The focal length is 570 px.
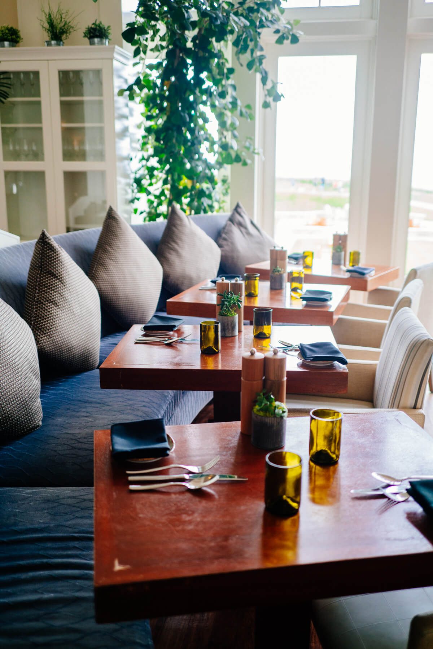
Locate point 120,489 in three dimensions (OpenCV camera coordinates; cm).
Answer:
(-16, 28, 97)

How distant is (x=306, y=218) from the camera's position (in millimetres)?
4625

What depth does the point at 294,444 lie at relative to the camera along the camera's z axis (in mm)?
1146

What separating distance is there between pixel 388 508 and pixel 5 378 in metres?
1.06

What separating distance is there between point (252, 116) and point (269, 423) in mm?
3403

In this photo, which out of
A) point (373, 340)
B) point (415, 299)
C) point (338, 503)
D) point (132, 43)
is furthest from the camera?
point (132, 43)

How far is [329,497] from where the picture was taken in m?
0.96

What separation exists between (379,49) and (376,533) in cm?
397

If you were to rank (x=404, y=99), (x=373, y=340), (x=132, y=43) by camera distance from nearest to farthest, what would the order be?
1. (x=373, y=340)
2. (x=132, y=43)
3. (x=404, y=99)

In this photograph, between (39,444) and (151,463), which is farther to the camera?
(39,444)

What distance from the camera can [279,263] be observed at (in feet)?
8.50

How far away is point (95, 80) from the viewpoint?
4.21 m

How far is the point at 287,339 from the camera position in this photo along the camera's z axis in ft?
6.12

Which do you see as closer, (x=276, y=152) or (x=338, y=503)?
(x=338, y=503)

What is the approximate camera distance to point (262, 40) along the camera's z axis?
427 centimetres

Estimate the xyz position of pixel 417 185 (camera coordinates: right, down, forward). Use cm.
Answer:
(155, -107, 436)

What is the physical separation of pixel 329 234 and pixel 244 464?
3804 millimetres

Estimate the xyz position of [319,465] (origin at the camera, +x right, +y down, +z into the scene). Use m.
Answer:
(0.19, 0.26, 1.06)

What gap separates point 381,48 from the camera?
3992mm

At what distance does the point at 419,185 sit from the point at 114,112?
7.81 feet

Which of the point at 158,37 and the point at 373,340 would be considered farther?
the point at 158,37

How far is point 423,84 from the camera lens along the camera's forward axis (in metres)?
4.19

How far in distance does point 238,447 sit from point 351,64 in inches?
156
